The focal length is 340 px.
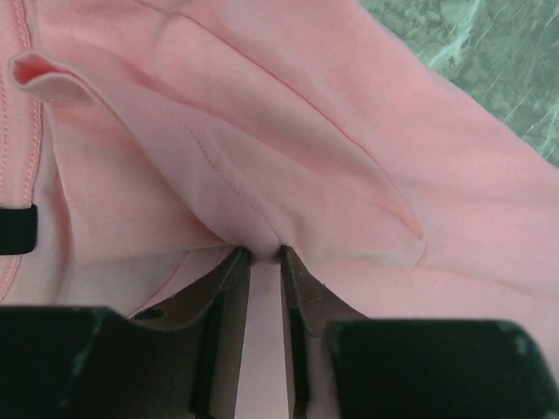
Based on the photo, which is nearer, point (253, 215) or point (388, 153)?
point (253, 215)

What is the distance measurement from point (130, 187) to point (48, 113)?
0.114 feet

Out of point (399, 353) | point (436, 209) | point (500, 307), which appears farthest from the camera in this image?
point (500, 307)

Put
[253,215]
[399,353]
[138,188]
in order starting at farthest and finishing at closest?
[253,215] > [138,188] > [399,353]

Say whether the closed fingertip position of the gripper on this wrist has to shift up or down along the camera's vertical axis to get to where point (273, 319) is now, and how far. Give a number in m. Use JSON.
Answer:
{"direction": "down", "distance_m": 0.039}

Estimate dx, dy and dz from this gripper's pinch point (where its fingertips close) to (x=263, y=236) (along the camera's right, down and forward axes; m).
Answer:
(-0.001, -0.007, 0.007)

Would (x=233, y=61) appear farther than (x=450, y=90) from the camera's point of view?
No

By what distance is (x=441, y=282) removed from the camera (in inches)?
9.16

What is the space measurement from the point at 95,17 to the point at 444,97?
15.8 cm

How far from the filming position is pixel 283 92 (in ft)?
0.464

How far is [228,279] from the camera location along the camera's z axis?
11.2cm

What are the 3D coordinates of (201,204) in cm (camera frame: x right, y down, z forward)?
(-3.2, -0.3, 14.1)

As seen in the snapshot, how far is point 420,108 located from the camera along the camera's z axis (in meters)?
0.173

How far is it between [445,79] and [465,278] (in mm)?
143

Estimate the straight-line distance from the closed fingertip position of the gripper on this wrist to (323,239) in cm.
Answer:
3.3

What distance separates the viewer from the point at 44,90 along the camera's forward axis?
0.105 m

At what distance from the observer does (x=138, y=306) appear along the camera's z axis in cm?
14.6

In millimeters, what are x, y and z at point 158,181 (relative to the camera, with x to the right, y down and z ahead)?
(-46, -12, 131)

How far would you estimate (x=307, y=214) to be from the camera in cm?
15.9

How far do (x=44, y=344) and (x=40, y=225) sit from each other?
0.323 ft

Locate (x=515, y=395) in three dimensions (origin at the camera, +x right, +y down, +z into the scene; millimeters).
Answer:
(20, 16, 29)

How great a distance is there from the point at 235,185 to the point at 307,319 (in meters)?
0.081

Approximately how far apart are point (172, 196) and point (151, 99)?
37mm

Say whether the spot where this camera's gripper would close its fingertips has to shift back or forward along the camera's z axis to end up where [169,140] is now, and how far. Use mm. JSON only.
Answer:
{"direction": "back", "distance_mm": 24}

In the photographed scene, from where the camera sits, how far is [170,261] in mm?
147

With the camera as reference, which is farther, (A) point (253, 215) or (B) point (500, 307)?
(B) point (500, 307)

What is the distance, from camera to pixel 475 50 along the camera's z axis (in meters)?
0.185
